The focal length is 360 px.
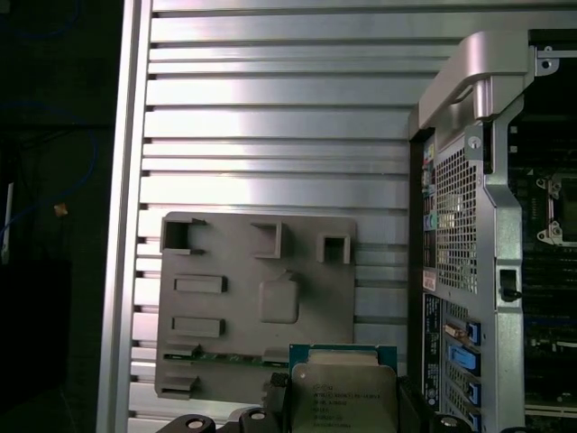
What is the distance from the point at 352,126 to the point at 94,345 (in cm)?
123.5

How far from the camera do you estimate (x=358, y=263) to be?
39.6 centimetres

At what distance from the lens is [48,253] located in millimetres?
1269

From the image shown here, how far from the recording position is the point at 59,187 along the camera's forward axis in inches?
50.67

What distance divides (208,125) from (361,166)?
0.185 metres

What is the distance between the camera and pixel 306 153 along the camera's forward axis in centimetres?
40.9

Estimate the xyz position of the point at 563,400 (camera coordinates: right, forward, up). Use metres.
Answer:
(0.269, 0.346, -0.176)

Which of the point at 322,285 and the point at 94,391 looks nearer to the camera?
the point at 322,285

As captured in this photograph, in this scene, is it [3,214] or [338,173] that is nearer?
[338,173]

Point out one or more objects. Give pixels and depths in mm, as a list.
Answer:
- flat square silvery-faced cpu (345,399): 121 mm

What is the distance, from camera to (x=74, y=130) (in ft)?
4.267

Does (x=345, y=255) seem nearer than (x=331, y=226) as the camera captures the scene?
Yes

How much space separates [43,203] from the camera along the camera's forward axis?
4.218 feet

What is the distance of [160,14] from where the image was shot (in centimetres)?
43.9

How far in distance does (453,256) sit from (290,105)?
24.4cm

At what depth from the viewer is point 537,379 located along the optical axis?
0.352 metres

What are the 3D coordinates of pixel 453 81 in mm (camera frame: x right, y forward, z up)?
(121, 260, 102)

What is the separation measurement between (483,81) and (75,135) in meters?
1.420
